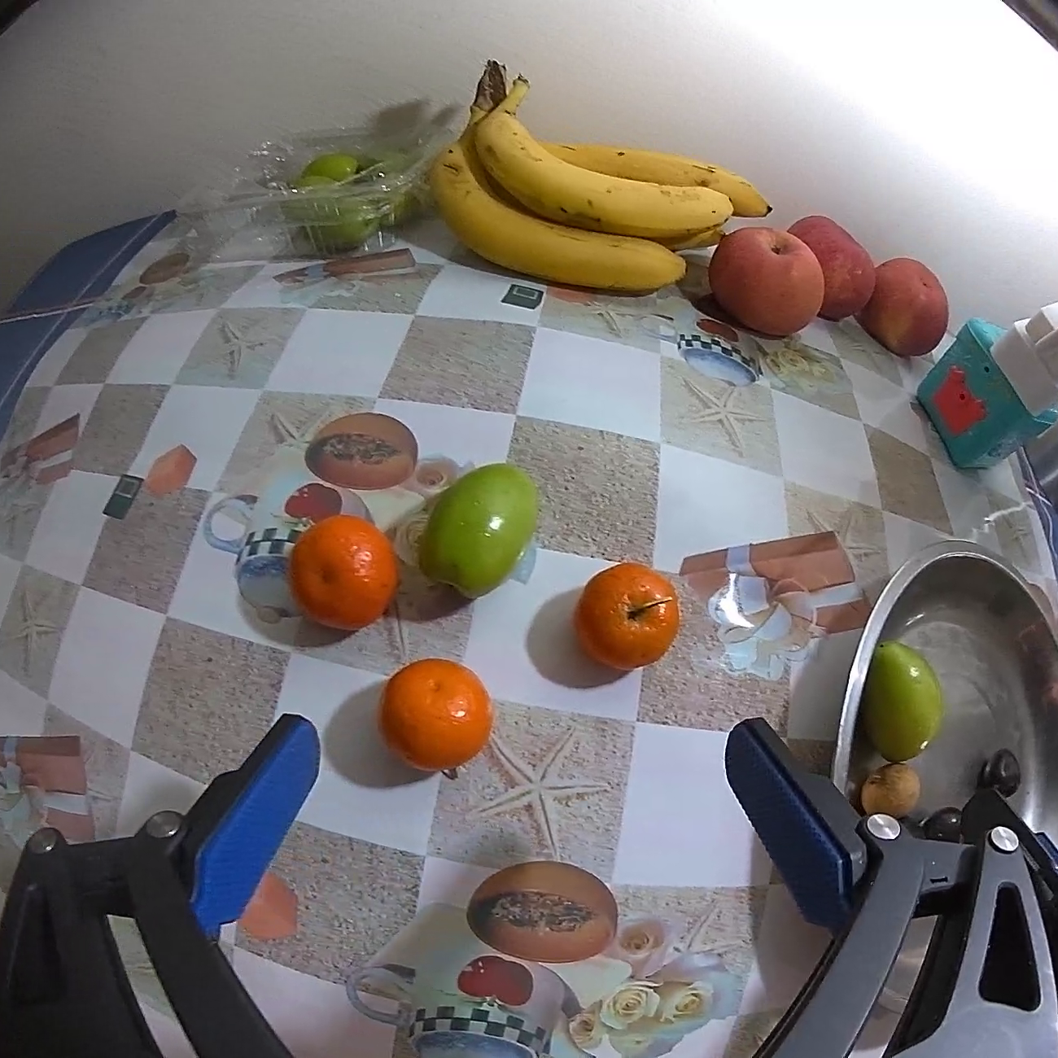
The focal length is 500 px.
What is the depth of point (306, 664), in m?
0.18
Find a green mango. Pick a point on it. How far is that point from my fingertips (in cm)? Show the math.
Where the fingertips would meet: pixel (517, 703), depth ≈ 13.1 cm
Green mango: pixel (482, 530), depth ≈ 16.6 cm
Ahead = object depth - fingertip depth = 16.6 - 13.1 = 3.5 cm
Right of the fingertips ≈ -1.2 cm
Down from the fingertips ≈ -4.9 cm
Distance = sqrt(ahead^2 + right^2 + down^2) = sqrt(3.5^2 + (-1.2)^2 + (-4.9)^2) = 6.1 cm
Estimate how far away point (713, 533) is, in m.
0.20
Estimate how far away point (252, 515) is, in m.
0.20
